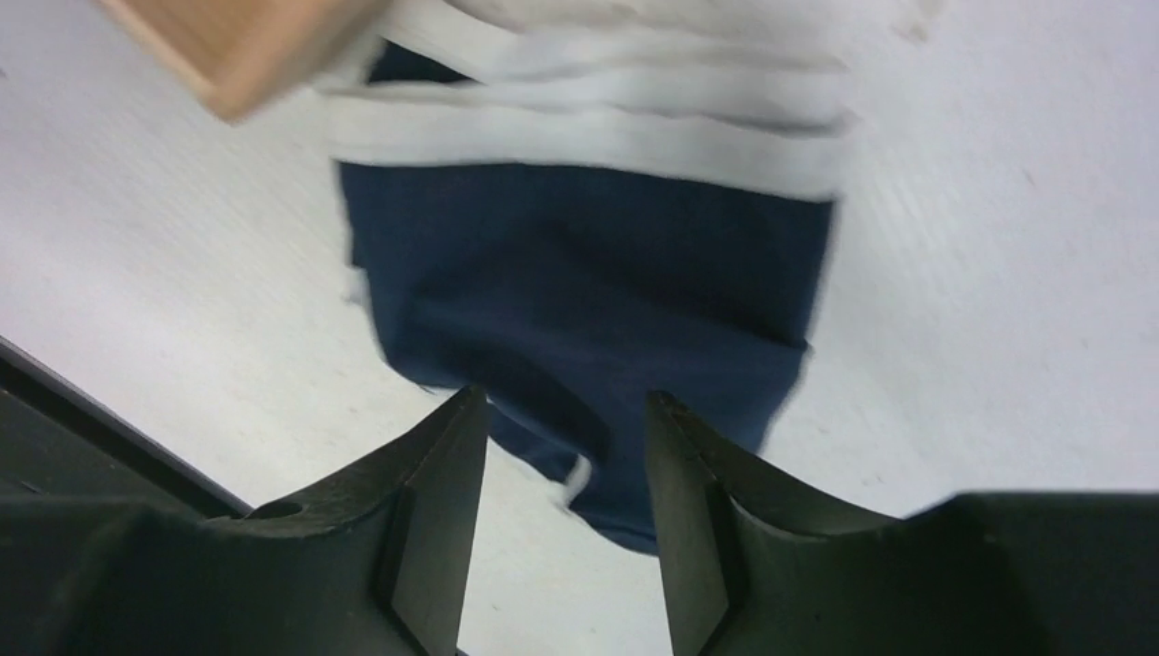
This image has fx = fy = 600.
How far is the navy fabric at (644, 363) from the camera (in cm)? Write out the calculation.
True span ≈ 14.3 cm
Edges: (373, 321), (792, 386)
Span in the image = √((792 - 373)² + (386 - 321)²) = 424 px
Depth = focal length × true span / span in the image = 600 × 14.3 / 424 = 20.2 cm
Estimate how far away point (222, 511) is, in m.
0.320
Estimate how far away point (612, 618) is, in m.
0.331
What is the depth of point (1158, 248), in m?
0.172
